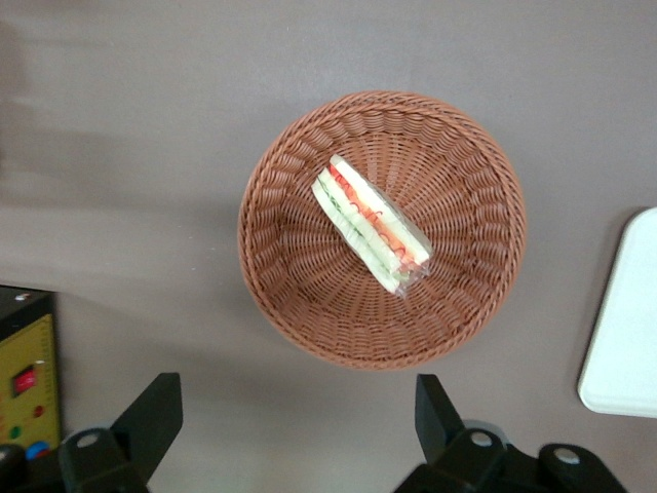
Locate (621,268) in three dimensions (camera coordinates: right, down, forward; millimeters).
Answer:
(341, 20, 464)

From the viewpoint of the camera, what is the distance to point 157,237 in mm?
466

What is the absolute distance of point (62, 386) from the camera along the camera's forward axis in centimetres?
52.2

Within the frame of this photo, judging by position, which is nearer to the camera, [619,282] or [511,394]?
[619,282]

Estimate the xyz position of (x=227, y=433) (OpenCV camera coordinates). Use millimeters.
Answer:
(-141, 246, 536)

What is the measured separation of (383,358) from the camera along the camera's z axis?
0.45 metres

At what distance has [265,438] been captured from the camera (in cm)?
53.7

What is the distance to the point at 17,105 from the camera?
1.413ft

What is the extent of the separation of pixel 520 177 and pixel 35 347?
1.929 ft

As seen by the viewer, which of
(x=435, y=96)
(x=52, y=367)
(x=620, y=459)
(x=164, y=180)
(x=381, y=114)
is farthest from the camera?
(x=620, y=459)

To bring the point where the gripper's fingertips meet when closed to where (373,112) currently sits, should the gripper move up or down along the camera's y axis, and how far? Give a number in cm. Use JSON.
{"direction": "up", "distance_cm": 18.5}

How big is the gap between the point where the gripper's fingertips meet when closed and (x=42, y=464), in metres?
0.09

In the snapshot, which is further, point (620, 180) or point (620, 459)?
point (620, 459)

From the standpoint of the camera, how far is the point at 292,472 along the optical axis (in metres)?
0.55

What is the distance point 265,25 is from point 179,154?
164 millimetres

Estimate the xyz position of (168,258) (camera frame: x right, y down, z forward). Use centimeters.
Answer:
(-19.3, 0.8, 47.3)

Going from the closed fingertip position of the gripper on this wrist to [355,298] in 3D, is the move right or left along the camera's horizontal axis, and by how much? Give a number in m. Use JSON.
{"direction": "right", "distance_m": 0.041}

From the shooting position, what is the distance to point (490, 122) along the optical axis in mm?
426

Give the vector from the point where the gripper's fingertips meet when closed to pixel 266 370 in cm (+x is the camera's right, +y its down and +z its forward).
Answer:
(-7.1, 9.9, 34.6)

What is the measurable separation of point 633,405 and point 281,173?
1.740 ft

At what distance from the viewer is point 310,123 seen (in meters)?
0.37

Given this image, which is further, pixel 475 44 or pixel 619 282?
pixel 619 282

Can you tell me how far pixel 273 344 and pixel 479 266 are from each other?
264 mm

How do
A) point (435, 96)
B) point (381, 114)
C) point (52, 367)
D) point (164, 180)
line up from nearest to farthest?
point (381, 114) → point (435, 96) → point (164, 180) → point (52, 367)

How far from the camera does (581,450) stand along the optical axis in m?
0.10

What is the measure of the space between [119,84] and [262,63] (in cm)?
15.6

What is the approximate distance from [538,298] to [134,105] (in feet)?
1.68
